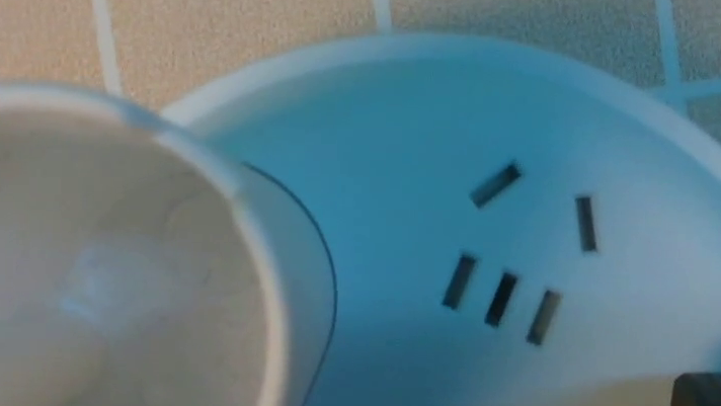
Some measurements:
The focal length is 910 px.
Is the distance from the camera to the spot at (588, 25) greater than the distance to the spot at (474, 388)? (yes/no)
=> Yes.
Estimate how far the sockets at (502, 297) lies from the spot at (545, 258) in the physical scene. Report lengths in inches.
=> 0.3
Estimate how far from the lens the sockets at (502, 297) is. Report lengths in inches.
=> 4.9
